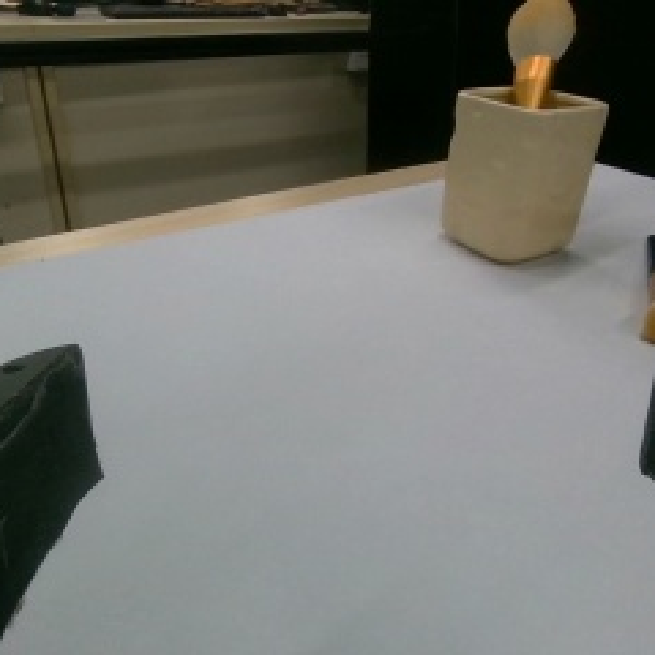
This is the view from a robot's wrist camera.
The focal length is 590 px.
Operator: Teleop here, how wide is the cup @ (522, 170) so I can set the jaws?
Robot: ~0.098 meters
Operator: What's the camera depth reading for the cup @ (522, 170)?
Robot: ~0.387 meters
